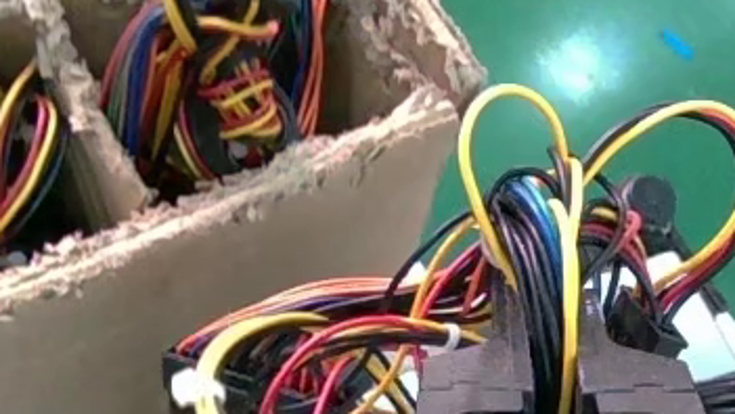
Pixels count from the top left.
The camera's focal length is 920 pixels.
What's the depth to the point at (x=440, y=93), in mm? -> 300 mm
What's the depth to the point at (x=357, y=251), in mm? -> 314 mm
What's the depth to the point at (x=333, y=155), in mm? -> 275 mm
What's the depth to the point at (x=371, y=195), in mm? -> 293 mm
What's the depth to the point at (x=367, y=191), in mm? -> 290 mm
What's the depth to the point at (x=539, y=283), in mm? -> 143 mm
